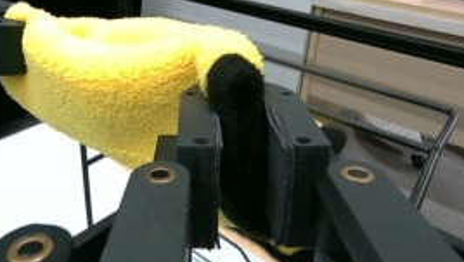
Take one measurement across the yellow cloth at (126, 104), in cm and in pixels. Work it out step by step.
Physical span ≈ 6.3 cm
Opposite edges: (120, 160), (136, 17)
Span in the image = √((136 - 120)² + (160 - 17)²) = 144 px
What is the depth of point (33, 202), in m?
0.491
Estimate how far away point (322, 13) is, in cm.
133.4
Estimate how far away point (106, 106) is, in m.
0.144
